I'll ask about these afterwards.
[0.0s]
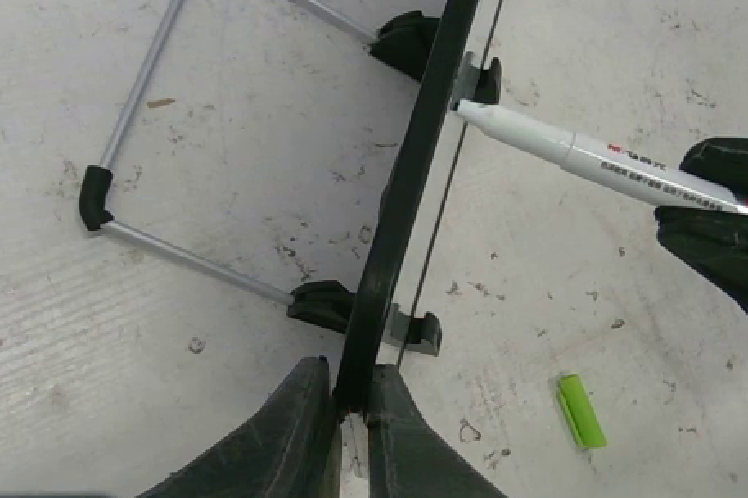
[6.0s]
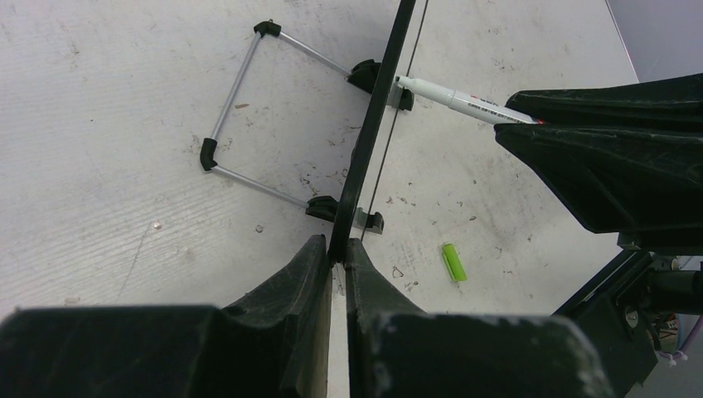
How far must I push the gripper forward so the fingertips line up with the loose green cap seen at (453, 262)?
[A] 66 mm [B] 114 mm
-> B
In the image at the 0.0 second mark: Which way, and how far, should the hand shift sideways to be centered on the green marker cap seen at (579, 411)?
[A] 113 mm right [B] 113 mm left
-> A
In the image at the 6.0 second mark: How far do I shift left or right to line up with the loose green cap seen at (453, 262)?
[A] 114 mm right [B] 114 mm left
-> A
